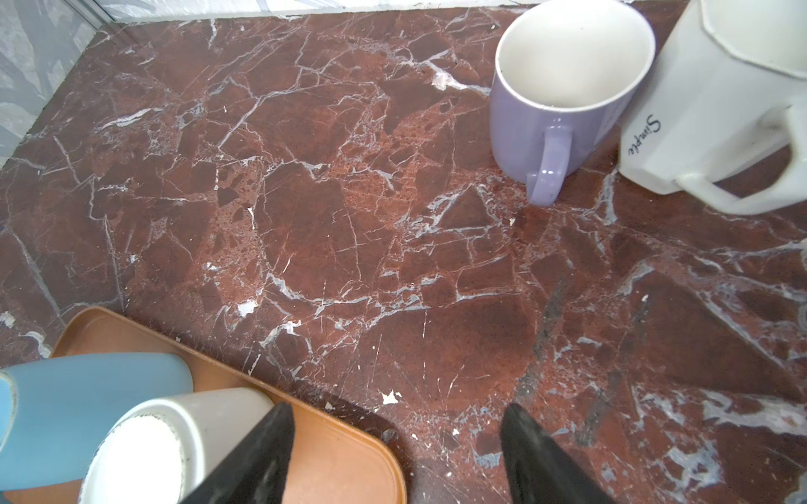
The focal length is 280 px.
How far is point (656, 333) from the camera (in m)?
0.192
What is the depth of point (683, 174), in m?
0.181
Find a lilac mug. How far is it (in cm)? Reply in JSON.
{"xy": [576, 51], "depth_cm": 20.6}
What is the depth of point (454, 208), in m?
0.253
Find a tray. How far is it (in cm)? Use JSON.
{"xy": [343, 468], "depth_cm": 20.6}
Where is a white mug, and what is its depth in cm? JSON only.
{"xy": [718, 107], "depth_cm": 14.1}
